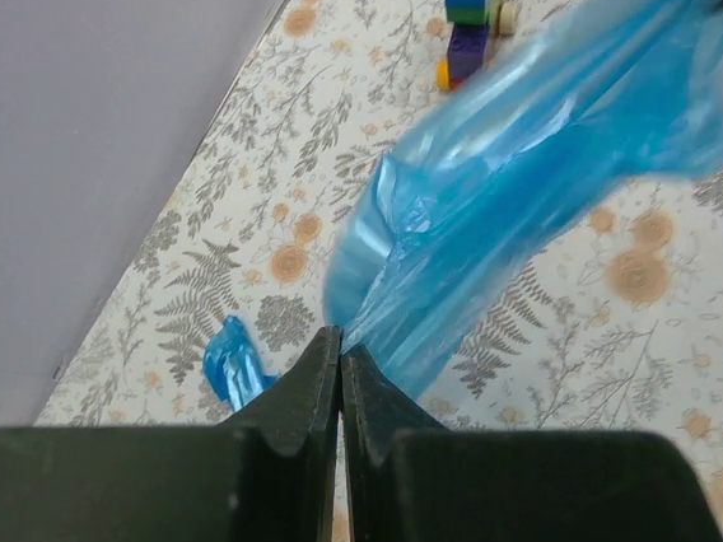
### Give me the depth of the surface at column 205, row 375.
The estimated depth of the surface at column 205, row 375 from the camera is 46.0 cm.

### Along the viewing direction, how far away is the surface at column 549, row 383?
The estimated depth of the surface at column 549, row 383 from the camera is 41.1 cm.

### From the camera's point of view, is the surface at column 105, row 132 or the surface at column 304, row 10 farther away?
Looking at the surface at column 304, row 10 and the surface at column 105, row 132, the one further back is the surface at column 304, row 10.

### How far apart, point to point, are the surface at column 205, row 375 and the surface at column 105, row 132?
A string stretched from the surface at column 205, row 375 to the surface at column 105, row 132 would measure 26.6 cm.

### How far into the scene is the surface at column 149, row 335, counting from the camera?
The distance from the camera to the surface at column 149, row 335 is 53.7 cm.

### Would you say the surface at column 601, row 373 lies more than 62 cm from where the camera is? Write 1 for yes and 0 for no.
0

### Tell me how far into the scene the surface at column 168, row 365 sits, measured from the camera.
Looking through the camera, the surface at column 168, row 365 is about 52.0 cm away.

